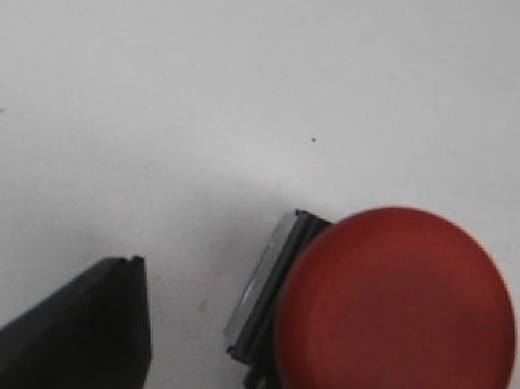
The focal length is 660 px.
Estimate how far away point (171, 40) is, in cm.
17.7
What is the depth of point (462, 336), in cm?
10.4
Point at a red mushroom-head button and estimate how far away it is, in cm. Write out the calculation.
Position in the image: (391, 333)
Opposite edges: (276, 337), (515, 337)
Size in the image = 515 − 276 = 239 px
Real size ≈ 3.9 cm
Depth = focal length × real size ÷ size in the image = 660 × 3.9 ÷ 239 = 10.8 cm
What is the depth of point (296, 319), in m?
0.099
